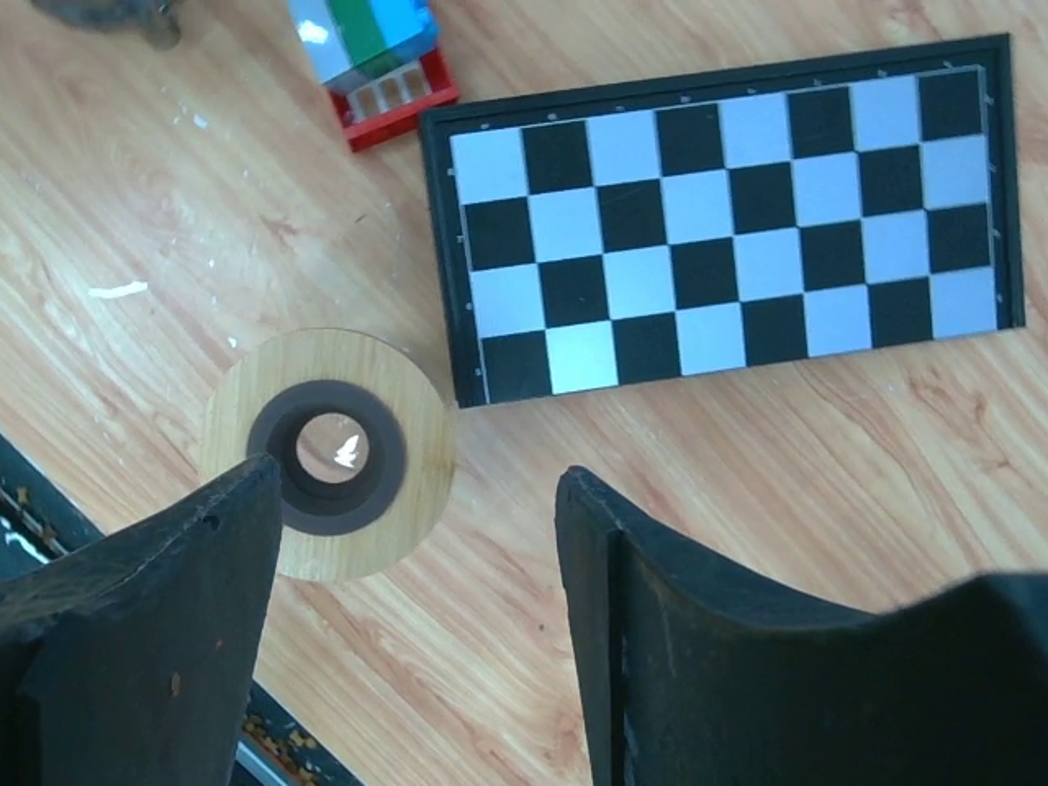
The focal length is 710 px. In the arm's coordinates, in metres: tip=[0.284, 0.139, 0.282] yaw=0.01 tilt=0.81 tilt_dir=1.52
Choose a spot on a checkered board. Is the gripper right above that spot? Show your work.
Checkered board: at (754, 216)
Going straight down, the gripper lands at: (413, 413)
Gap right in the picture ≈ 0.184 m
Gap up in the picture ≈ 0.093 m
Picture right, in the arm's axes = (cos(yaw), sin(yaw)) = (cos(0.01), sin(0.01)) = (1.000, 0.010)
Picture up, in the arm's axes = (-sin(yaw), cos(yaw)) = (-0.010, 1.000)
Move = gap right · picture right + gap up · picture up = 0.184 · (1.000, 0.010) + 0.093 · (-0.010, 1.000) = (0.183, 0.095) m
Target = tip + move = (0.284, 0.139) + (0.183, 0.095) = (0.467, 0.234) m
Distance to move = √(0.183² + 0.095²) = 0.206 m
Lined up (within 0.02 m)? 0.206 ≥ 0.02, so no
